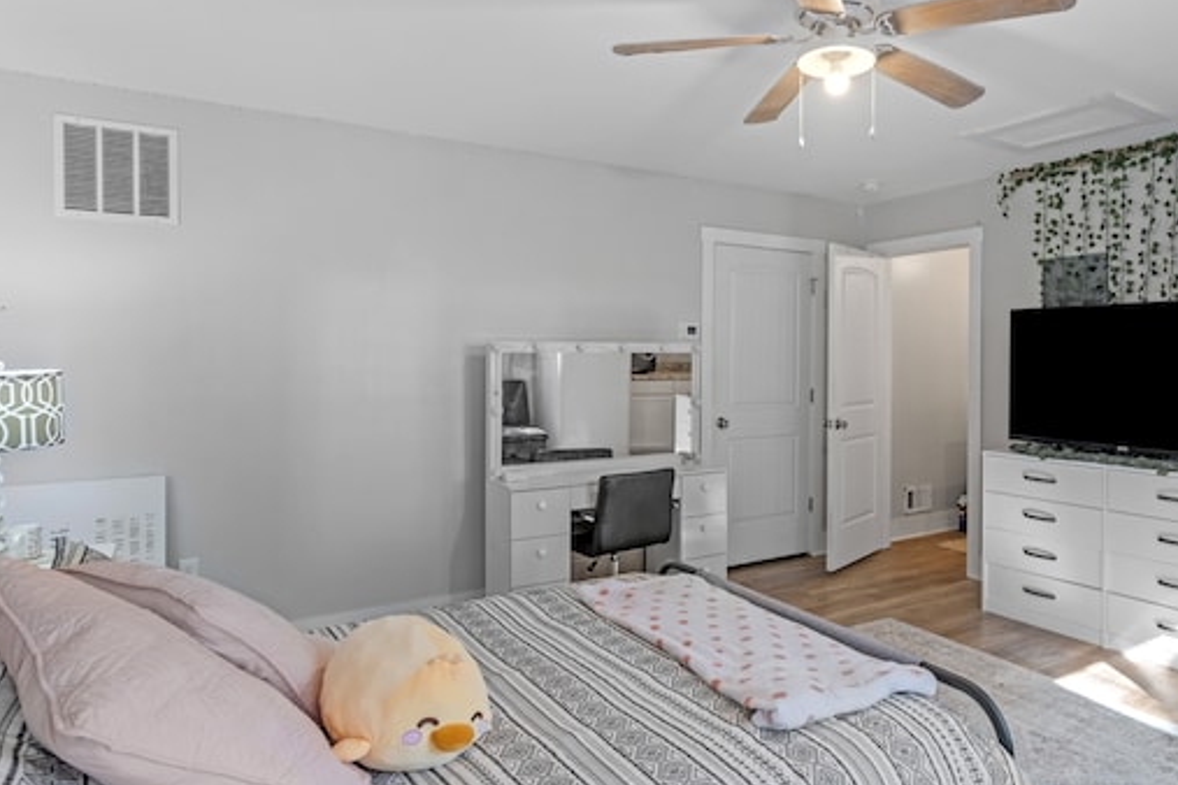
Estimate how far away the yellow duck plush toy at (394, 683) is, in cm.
139.5
